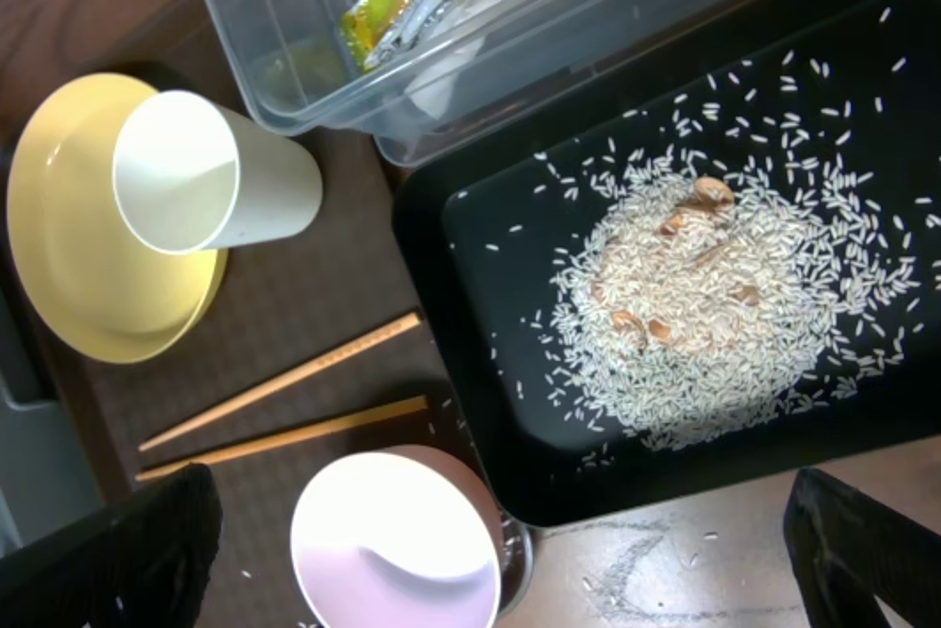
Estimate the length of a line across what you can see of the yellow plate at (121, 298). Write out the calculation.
True size ≈ 18.1 cm
Edge pixels: (50, 98), (160, 351)
Apparent size = √((160 - 50)² + (351 - 98)²) = 276 px
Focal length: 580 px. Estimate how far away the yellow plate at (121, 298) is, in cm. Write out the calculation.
Distance from the camera = focal length · true size / apparent size = 580 · 18.1 / 276 = 38.0 cm
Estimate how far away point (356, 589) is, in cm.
32.8
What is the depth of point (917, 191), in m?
0.248
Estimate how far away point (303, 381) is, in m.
0.357
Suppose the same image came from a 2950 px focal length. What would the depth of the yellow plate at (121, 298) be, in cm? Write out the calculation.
Distance from the camera = focal length · true size / apparent size = 2950 · 18.1 / 276 = 193.5 cm
